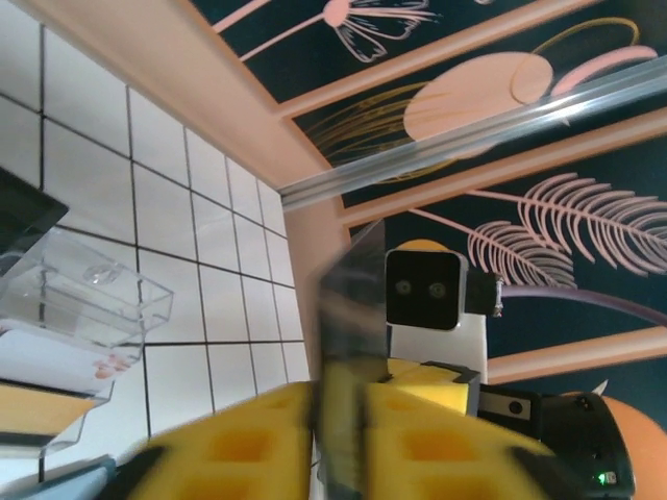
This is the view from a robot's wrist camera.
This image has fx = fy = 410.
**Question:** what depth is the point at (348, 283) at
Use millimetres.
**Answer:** about 97 millimetres

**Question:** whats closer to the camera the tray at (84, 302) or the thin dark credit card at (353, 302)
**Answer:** the thin dark credit card

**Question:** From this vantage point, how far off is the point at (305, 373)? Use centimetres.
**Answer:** about 72.6 centimetres

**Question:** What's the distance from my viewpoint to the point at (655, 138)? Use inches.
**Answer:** about 27.6 inches

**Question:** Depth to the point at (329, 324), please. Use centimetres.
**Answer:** about 8.9 centimetres

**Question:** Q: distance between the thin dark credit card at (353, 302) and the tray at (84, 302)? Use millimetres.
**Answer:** about 227 millimetres

